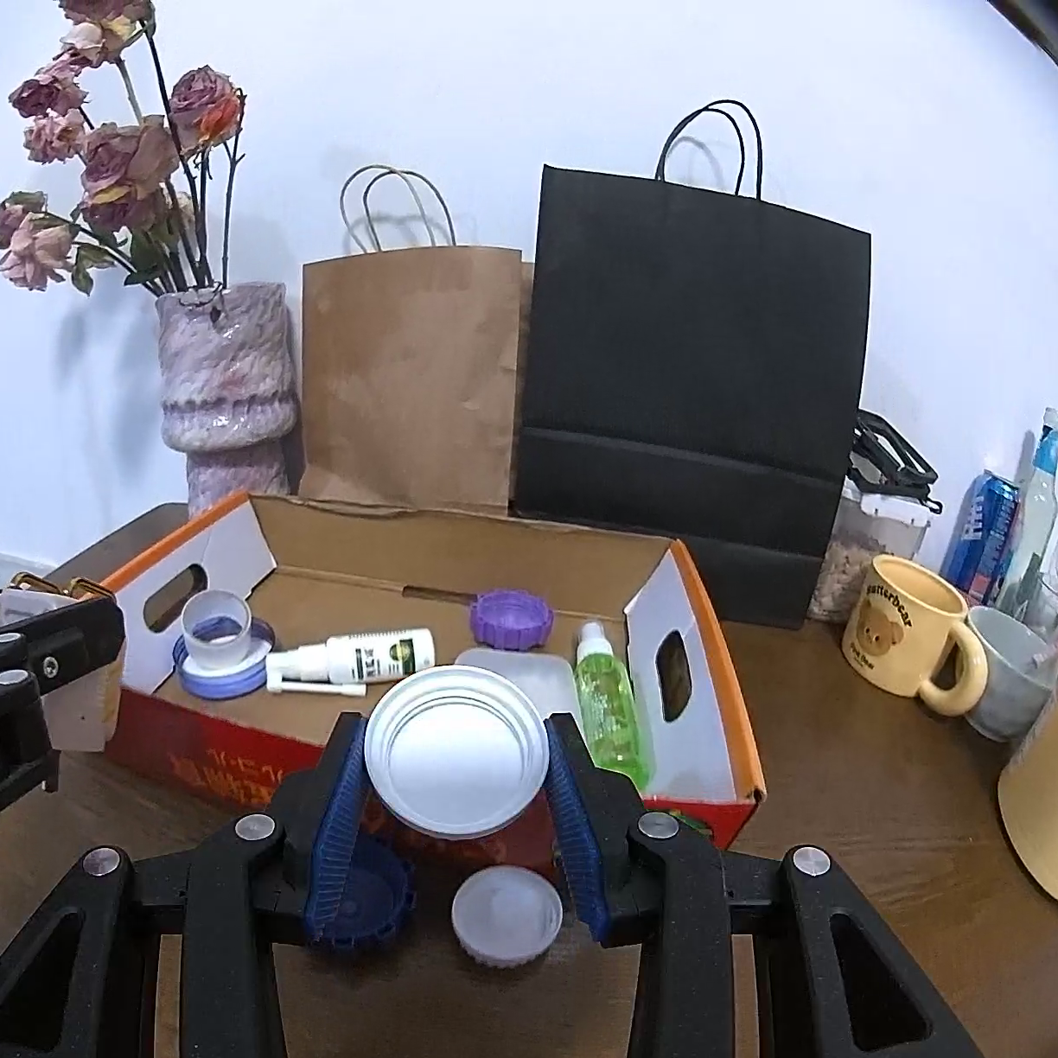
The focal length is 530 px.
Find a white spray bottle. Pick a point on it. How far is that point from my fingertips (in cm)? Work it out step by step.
Where the fingertips would meet: at (461, 732), depth ~ 12.9 cm
White spray bottle: at (370, 656), depth ~ 28.6 cm
Ahead = object depth - fingertip depth = 28.6 - 12.9 = 15.7 cm
Right of the fingertips ~ -4.9 cm
Down from the fingertips ~ 0.2 cm
Straight-line distance = sqrt(ahead**2 + right**2 + down**2) = sqrt(15.7**2 + (-4.9)**2 + 0.2**2) = 16.4 cm
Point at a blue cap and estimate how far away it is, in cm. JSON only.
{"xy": [370, 900], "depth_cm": 16.9}
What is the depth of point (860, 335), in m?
0.261
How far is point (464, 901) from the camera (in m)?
0.170
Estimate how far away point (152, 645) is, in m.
0.280
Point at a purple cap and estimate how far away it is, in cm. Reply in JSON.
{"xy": [513, 619], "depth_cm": 33.1}
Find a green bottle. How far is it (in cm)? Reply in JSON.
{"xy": [607, 701], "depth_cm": 24.8}
